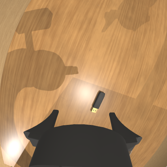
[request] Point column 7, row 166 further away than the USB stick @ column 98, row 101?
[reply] Yes
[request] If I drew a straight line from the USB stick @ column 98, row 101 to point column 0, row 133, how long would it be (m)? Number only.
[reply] 0.285
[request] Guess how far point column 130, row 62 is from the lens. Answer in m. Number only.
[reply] 0.235
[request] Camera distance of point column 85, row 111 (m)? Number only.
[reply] 0.236
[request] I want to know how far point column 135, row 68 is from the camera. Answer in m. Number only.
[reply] 0.241
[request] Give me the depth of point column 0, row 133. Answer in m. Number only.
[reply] 0.204
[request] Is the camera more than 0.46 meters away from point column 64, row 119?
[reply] No
